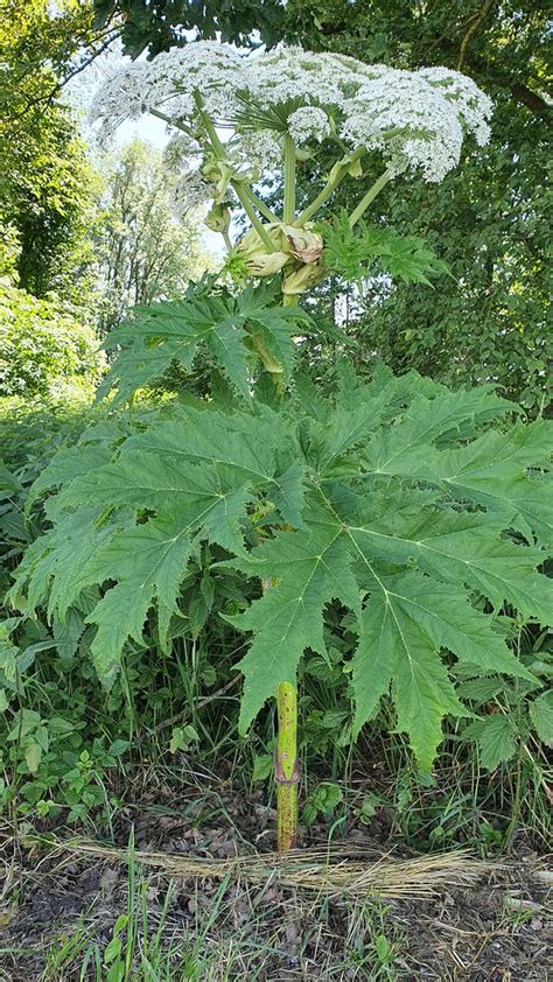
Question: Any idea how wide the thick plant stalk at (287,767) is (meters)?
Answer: about 0.048 m

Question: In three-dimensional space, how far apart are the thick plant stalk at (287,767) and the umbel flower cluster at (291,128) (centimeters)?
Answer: about 124.3 cm

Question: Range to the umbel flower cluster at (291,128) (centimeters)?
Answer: about 184.0 cm

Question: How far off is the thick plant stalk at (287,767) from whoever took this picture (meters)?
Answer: about 1.849 m

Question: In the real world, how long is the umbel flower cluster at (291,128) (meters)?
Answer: about 0.793 m

